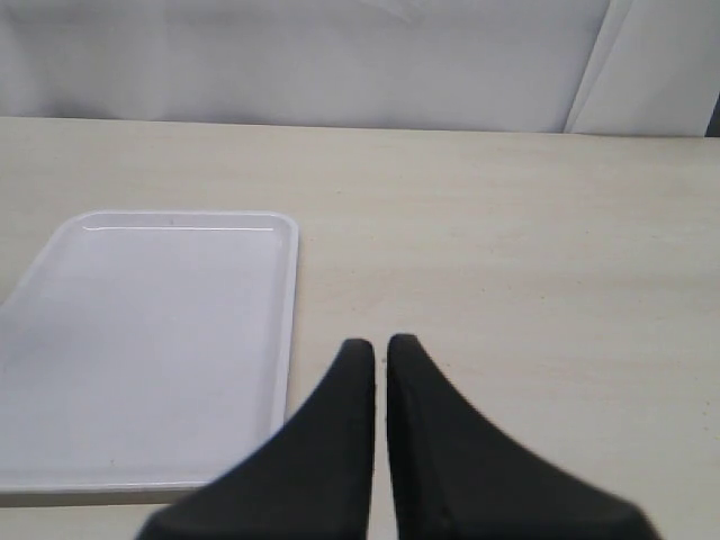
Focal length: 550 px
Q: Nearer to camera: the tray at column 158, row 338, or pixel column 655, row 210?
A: the tray at column 158, row 338
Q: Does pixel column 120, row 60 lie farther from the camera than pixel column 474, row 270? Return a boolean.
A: true
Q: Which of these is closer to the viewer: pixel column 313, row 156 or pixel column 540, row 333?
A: pixel column 540, row 333
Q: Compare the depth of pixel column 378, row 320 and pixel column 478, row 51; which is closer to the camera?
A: pixel column 378, row 320
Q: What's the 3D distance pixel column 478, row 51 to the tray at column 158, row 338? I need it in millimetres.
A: 482 mm
